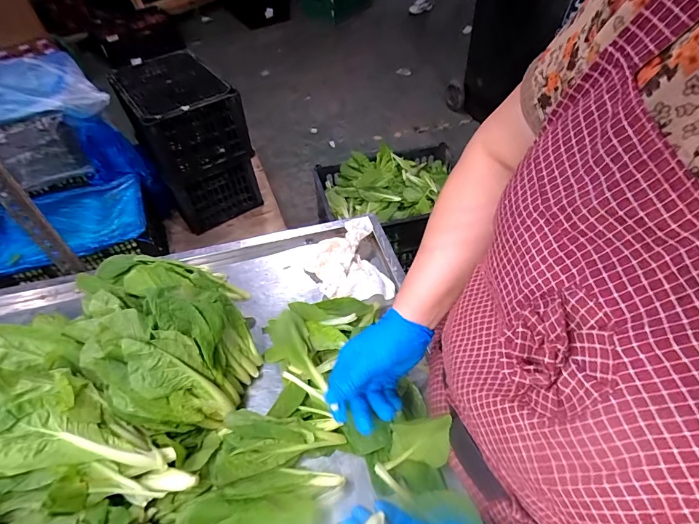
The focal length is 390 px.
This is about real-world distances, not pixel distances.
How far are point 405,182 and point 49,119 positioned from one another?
987mm

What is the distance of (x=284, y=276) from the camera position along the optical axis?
65.4 cm

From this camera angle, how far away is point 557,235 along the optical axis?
0.788 ft

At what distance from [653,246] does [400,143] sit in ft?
6.315

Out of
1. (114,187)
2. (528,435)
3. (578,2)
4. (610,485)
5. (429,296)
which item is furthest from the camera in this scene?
(578,2)

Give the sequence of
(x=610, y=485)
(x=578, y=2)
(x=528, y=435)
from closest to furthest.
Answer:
(x=610, y=485) → (x=528, y=435) → (x=578, y=2)

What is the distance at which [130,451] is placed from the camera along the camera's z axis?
41.9 centimetres

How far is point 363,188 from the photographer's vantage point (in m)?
1.100

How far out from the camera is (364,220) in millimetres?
688

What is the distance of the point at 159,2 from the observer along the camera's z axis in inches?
73.70

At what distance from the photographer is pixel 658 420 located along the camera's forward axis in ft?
0.592

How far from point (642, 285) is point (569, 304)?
1.50 inches

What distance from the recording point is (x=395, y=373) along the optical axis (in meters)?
0.471

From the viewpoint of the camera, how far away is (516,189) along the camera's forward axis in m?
0.275

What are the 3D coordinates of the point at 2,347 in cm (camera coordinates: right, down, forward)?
(-38.9, 9.5, 43.6)

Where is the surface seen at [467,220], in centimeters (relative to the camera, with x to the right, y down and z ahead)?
(12.6, -4.4, 41.4)

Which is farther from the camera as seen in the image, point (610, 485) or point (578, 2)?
point (578, 2)

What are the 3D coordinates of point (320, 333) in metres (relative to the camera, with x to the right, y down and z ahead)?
(-0.040, 0.099, 0.539)

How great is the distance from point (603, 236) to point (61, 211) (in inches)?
55.61

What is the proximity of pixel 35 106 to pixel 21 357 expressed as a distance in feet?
3.043

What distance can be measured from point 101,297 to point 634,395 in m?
0.485

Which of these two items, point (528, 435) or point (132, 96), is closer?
point (528, 435)

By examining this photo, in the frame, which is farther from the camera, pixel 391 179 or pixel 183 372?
pixel 391 179
